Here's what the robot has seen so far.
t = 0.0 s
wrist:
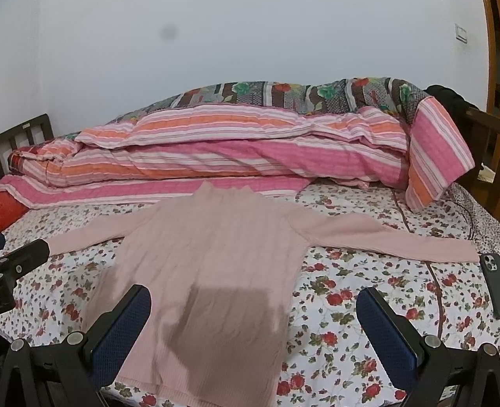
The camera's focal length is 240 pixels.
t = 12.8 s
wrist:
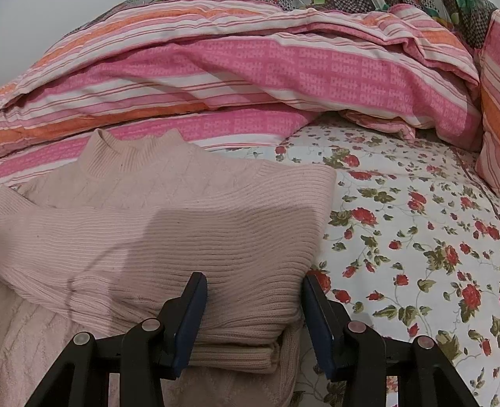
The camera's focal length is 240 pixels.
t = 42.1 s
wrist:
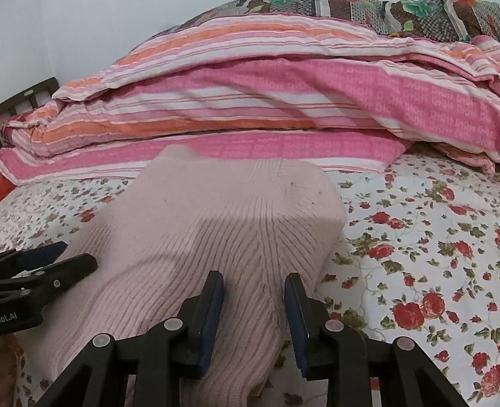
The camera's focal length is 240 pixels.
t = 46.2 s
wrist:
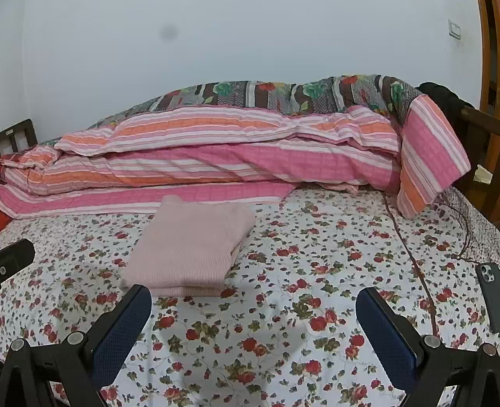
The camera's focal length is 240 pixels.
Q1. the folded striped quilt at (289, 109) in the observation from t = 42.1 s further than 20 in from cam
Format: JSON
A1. {"answer": false}

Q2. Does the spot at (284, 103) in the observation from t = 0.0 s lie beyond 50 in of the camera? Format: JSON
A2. {"answer": false}

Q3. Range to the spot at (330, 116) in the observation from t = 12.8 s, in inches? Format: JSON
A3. {"answer_in": 14.1}

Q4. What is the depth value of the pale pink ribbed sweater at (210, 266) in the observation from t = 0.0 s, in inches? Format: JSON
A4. {"answer_in": 15.7}

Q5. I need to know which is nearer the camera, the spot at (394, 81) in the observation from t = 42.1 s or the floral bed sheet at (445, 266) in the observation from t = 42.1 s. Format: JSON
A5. {"answer": "floral bed sheet at (445, 266) in the observation from t = 42.1 s"}

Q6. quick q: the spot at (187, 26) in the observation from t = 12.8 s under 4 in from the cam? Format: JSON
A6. {"answer": false}

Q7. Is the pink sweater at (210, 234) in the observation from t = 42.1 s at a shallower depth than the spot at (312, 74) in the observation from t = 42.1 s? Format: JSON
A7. {"answer": true}

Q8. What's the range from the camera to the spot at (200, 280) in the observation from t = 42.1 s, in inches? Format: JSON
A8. {"answer_in": 5.0}

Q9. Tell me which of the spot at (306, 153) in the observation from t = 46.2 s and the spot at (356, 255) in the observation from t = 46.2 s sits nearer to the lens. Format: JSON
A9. {"answer": "spot at (356, 255) in the observation from t = 46.2 s"}

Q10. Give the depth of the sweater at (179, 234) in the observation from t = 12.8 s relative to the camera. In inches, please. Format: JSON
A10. {"answer_in": 5.8}

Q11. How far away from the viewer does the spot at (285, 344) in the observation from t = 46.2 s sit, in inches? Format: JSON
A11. {"answer_in": 10.6}

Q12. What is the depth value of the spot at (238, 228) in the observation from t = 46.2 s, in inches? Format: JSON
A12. {"answer_in": 17.5}

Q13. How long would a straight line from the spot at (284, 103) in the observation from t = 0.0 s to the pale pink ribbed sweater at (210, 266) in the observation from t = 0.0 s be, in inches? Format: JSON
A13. {"answer_in": 22.0}

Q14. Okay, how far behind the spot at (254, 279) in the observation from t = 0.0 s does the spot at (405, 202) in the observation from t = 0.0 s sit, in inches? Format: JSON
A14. {"answer_in": 8.9}

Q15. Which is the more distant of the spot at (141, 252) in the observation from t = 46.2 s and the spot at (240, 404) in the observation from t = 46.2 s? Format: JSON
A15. {"answer": "spot at (141, 252) in the observation from t = 46.2 s"}

